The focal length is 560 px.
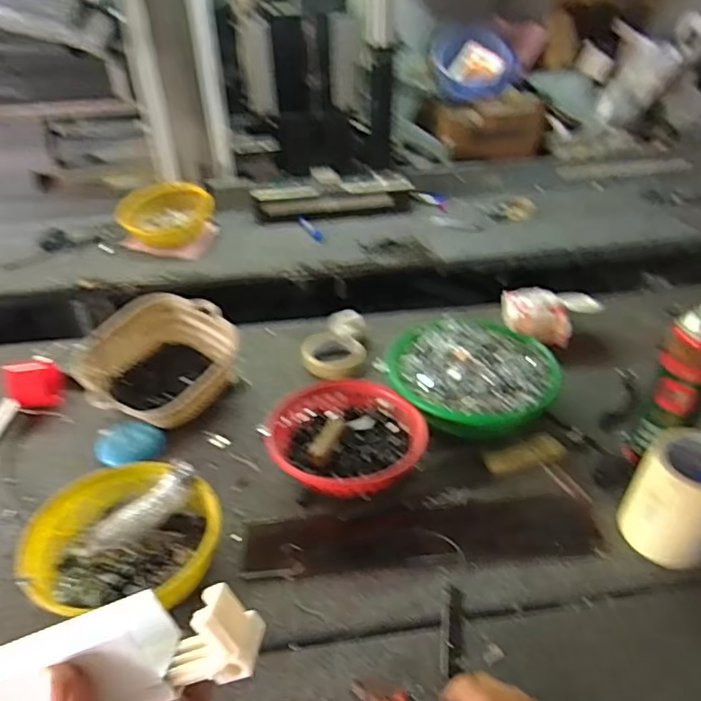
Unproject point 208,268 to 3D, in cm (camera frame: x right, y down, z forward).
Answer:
(-38.7, -20.7, 157.3)

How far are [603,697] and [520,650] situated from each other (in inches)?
3.24

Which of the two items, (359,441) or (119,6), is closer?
(359,441)

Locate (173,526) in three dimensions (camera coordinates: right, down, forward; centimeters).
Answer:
(-20.5, 20.7, 62.0)

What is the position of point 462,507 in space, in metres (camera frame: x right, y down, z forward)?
(0.138, 0.197, 0.667)

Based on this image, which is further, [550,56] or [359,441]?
[550,56]

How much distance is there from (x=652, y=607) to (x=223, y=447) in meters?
0.570

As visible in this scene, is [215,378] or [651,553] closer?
[651,553]

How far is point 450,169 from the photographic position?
2062mm

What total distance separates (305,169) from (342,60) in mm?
313

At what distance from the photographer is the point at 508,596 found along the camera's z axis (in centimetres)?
57.3

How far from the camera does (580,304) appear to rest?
1.008 m

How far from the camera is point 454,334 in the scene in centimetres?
86.7

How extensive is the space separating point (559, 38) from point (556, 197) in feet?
2.062

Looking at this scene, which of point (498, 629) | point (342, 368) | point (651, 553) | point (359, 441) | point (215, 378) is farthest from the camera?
point (342, 368)

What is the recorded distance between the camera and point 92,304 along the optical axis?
165.7cm

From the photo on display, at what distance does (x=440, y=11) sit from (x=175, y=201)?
3.471ft

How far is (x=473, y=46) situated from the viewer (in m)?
1.883

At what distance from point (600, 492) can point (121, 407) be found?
0.651 m

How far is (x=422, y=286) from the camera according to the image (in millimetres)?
1822

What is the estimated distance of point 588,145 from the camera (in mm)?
2069

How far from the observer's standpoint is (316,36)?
172.2 centimetres

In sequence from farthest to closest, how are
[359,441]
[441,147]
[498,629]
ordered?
[441,147], [359,441], [498,629]
